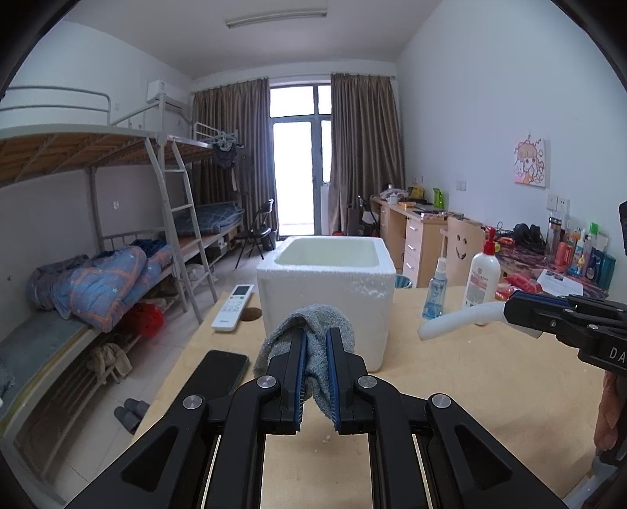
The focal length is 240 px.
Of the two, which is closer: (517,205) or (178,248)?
(517,205)

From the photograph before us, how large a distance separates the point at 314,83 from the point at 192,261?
127.66 inches

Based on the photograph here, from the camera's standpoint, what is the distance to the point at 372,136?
3.149 m

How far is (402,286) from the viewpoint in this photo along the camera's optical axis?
175.3 centimetres

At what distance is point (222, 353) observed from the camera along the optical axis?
361 mm

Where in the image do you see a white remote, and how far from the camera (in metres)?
(234, 307), 0.487 metres

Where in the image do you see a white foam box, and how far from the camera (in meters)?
(325, 290), 0.292 meters

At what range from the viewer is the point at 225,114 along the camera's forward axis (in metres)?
3.011

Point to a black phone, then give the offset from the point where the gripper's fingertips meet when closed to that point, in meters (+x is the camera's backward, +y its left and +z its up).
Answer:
[220,372], offset (-0.191, 0.142, -0.115)

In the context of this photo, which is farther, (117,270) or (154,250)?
(154,250)

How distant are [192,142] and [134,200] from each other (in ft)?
3.602

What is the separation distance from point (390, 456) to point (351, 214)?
132.69 inches

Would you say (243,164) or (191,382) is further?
(243,164)

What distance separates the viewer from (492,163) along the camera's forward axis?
1310 millimetres

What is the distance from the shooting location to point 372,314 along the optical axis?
0.296 m

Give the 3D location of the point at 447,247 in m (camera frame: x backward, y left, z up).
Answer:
(-1.203, -0.739, 0.140)

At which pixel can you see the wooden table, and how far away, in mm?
(470, 392), 268 mm

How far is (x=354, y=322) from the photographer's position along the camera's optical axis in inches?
11.95

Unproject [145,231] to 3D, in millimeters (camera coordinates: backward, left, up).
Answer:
(-1651, 1428, 343)

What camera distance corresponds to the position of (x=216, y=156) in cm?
242.7

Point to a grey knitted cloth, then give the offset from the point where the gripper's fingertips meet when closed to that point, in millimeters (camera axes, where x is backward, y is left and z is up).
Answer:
[318,317], offset (-1, -2, 10)

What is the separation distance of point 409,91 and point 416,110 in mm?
397
